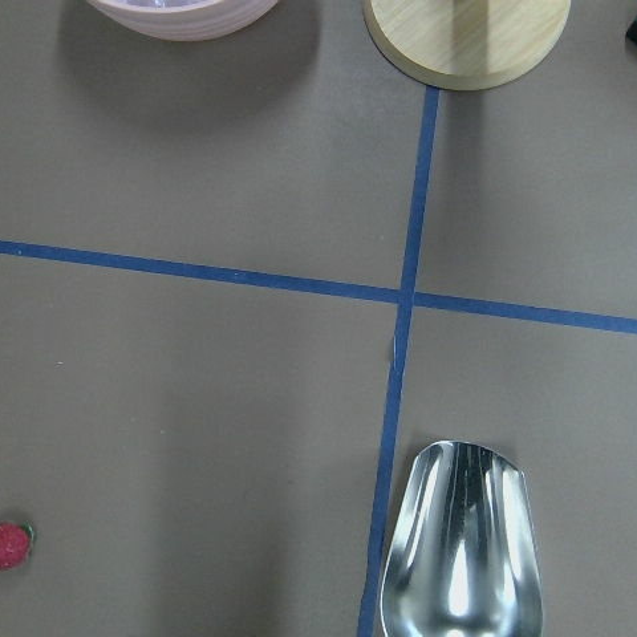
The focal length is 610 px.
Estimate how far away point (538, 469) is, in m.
0.41
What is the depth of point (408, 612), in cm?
39.0
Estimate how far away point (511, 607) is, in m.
0.38
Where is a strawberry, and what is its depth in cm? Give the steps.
Pixel: (5, 544)
Opposite edges: (5, 523), (5, 568)
Apparent size = 568 - 523 = 45 px
Physical size: about 2.9 cm
Distance = focal length * physical size / apparent size = 610 * 2.9 / 45 = 39.3 cm
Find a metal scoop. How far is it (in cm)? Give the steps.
Pixel: (461, 577)
Opposite edges: (393, 539), (532, 539)
Apparent size = 532 - 393 = 139 px
Physical size: about 8.9 cm
Distance = focal length * physical size / apparent size = 610 * 8.9 / 139 = 39.1 cm
